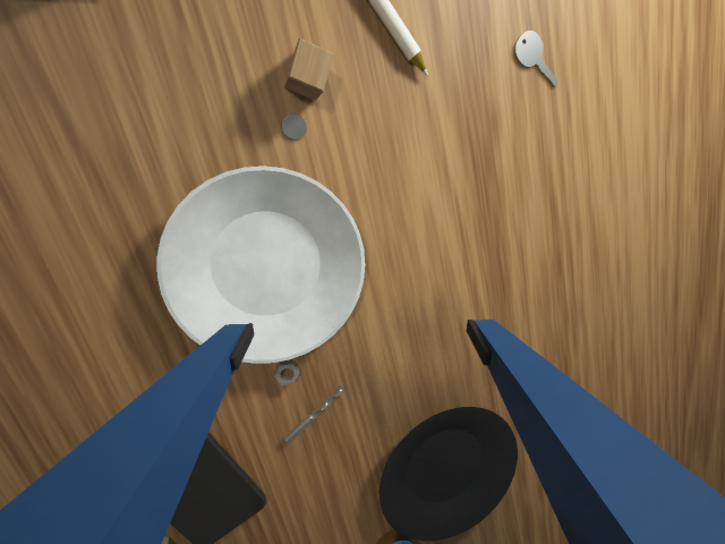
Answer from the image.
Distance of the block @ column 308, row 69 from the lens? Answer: Around 27.0 centimeters.
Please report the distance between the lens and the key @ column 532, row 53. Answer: I'd estimate 34.7 centimeters.
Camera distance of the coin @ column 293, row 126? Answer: It's about 30.5 centimeters away.
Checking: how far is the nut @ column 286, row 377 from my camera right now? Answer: Approximately 34.9 centimeters.
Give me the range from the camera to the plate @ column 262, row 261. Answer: Somewhere near 32.0 centimeters.
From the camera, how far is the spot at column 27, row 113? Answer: I'd estimate 25.9 centimeters.
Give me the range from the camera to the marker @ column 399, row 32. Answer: Approximately 30.2 centimeters.
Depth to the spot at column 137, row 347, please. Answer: The depth is 31.2 centimeters.
